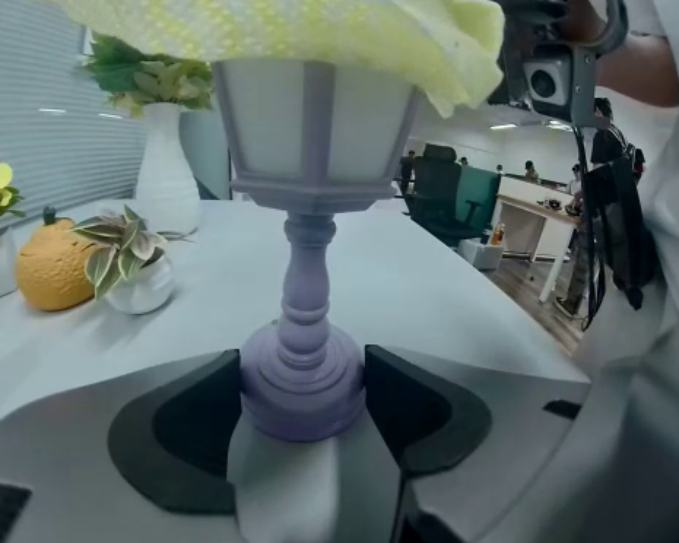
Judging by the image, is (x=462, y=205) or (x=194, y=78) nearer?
(x=194, y=78)

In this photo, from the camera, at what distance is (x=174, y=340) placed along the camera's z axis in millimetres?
129

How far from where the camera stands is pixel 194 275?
20.3cm

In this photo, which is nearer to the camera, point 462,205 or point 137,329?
point 137,329

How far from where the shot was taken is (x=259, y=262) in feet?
0.81

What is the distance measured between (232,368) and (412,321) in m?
0.15

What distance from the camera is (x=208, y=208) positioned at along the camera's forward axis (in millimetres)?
455

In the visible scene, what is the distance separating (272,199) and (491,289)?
0.29 meters

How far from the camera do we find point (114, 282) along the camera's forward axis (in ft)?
0.32

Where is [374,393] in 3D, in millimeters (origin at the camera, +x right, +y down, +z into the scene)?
(16, 52, 91)

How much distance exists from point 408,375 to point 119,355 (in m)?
0.17

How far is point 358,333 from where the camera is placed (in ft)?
0.56

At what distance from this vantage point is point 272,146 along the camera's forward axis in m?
0.05

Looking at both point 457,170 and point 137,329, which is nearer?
point 137,329

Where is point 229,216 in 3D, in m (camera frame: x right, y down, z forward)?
(-0.221, -0.109, 0.400)

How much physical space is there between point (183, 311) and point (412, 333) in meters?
0.19

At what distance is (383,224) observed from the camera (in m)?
0.46

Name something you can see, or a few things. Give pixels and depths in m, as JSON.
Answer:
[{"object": "turned stem", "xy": [301, 289], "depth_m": 0.078}]
